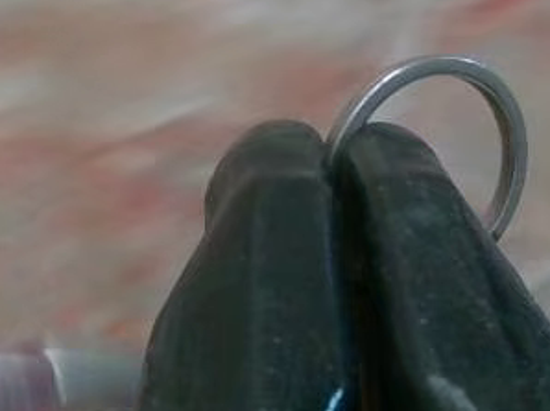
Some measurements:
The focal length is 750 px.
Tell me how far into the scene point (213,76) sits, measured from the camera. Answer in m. Around 0.391 metres.
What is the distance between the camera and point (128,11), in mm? Around 349 millimetres.
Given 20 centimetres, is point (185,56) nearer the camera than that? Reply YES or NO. NO.
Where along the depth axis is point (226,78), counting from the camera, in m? Around 0.394 metres.
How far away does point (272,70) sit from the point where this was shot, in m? Around 0.402 metres.
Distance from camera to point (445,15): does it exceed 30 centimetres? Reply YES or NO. YES.
